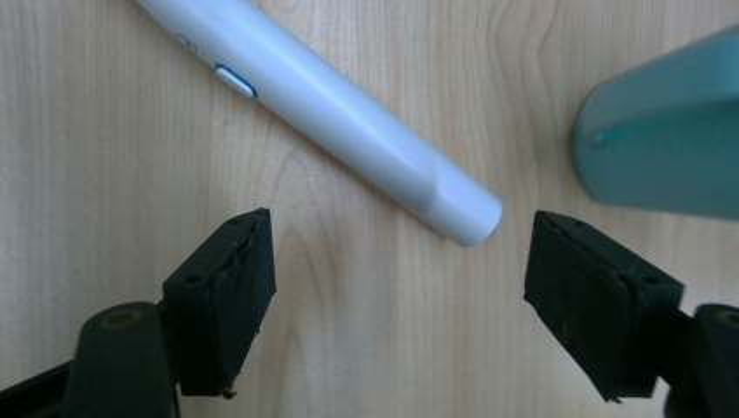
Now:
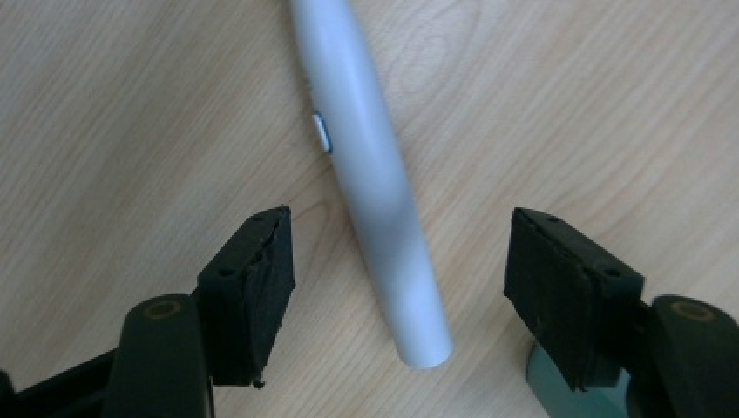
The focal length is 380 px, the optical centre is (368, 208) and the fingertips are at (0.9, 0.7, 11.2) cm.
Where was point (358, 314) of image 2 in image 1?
[400, 241]
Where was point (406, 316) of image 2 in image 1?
[446, 207]
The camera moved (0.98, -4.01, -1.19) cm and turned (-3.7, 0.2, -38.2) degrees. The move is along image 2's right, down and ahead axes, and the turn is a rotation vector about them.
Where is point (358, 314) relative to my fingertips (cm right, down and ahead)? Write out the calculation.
Match in image 1: (400, 241)
Lens distortion: small
Without the rotation = (400, 241) rotated by (3.7, -0.2, 38.2) degrees = (379, 230)
Shift in y = 230 - 314 = -84 px
Pixels from centre = 230 - 208 = 22 px
Depth = (focal length * move down - pixels from centre * move ahead) / shift = (380 * (-4.01) - 22 * (-1.19)) / (-84) = (-1523.8 - (-26.18)) / (-84) = -1497.62 / (-84) = 17.8 cm
Right of the camera = (x - centre x) * depth / focal length = (358 - 368) * 17.8 / 380 = -0.5 cm
Down from the camera = (y - centre y) * depth / focal length = (314 - 208) * 17.8 / 380 = 5.0 cm
From the fingertips = (right, down, depth) - fingertips = (-0.5, 5.0, 17.8) - (0.9, 0.7, 11.2) = (-1.4, 4.3, 6.6) cm
Between the fingers? no
